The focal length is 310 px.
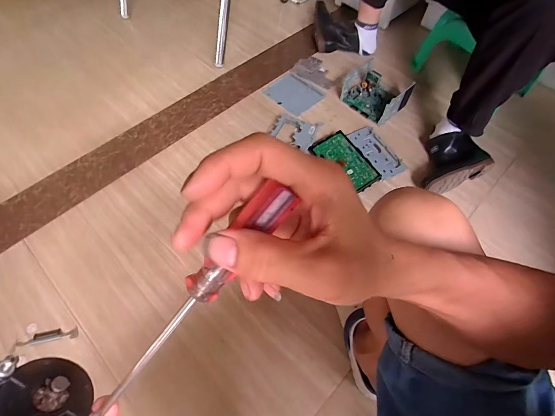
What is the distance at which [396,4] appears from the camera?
1144 mm

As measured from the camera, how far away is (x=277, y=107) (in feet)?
3.34

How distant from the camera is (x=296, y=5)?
136.6 centimetres

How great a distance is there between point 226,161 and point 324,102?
1.01m

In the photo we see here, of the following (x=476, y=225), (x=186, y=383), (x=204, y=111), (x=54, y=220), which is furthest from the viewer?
(x=204, y=111)

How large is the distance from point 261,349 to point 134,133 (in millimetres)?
765

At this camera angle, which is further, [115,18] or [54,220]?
[115,18]

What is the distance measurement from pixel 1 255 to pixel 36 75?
71.2cm

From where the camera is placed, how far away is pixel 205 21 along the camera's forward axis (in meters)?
1.33

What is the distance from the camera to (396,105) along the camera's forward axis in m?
0.96

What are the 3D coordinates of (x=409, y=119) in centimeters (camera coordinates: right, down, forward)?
(44.5, -30.0, 104.5)

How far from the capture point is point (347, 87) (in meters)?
1.05

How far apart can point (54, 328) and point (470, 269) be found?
83.0 centimetres

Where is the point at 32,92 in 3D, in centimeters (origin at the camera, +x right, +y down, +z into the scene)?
(-85.1, -40.3, 107.5)

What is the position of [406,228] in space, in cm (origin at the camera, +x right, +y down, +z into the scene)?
(14.1, 2.2, 33.8)

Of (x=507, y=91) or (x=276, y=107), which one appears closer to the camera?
(x=507, y=91)

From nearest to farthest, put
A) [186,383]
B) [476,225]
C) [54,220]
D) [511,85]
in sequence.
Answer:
[186,383] → [511,85] → [54,220] → [476,225]

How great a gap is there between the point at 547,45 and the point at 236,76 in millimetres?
878

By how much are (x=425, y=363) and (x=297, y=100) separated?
92.6 cm

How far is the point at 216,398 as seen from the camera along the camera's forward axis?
2.092 feet

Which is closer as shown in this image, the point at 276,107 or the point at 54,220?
the point at 54,220

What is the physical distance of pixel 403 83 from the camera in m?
1.20

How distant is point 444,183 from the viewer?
33.78 inches
